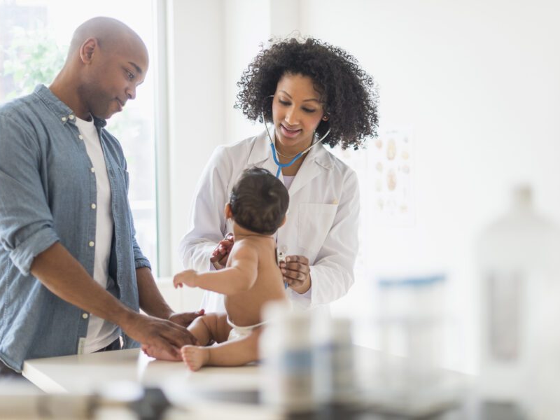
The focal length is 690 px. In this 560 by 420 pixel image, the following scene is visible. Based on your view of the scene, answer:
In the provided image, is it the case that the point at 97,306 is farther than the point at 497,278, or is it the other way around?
the point at 97,306

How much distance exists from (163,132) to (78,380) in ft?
10.7

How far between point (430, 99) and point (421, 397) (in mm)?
2551

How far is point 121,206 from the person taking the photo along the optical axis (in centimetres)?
196

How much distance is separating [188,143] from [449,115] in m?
1.99

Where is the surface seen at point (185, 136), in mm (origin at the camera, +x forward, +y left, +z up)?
(4604, 634, 489)

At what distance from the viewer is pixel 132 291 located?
1954 mm

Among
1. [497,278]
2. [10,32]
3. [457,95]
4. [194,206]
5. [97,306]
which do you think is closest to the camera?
[497,278]

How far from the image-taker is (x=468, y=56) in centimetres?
312

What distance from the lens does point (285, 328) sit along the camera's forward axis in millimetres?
907

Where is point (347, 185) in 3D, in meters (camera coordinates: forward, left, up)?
(2.24, -0.22, 0.08)

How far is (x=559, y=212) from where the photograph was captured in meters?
2.68

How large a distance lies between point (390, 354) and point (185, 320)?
1.00m

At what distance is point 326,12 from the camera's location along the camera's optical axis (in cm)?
406

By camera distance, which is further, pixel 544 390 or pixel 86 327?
pixel 86 327

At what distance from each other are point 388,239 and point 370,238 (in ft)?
0.43

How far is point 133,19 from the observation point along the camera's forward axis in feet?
15.0

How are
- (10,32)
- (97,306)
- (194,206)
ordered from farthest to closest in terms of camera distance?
(10,32) > (194,206) > (97,306)

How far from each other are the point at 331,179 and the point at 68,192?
0.84 m

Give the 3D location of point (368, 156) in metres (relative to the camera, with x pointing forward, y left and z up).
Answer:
(3.69, -0.48, 0.29)

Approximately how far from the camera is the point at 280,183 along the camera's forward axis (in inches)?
64.4

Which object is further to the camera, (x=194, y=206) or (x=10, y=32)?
(x=10, y=32)

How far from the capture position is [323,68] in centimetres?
219
